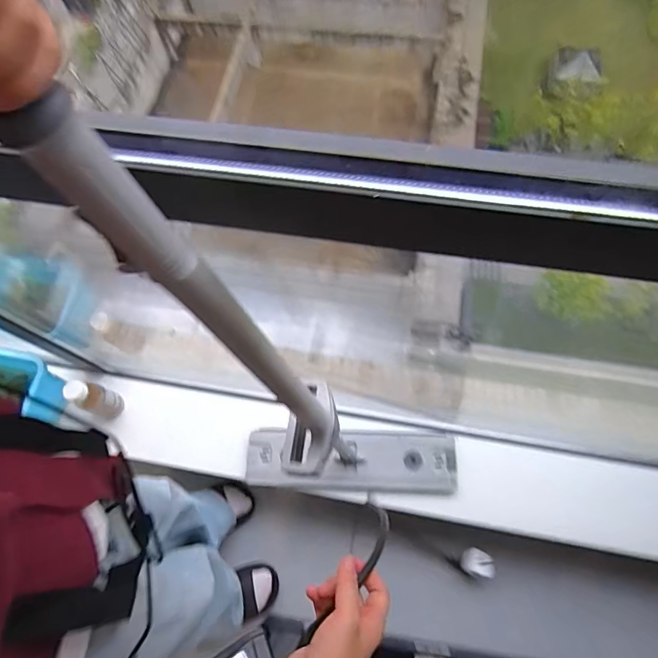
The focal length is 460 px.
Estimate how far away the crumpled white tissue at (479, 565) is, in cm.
98.7
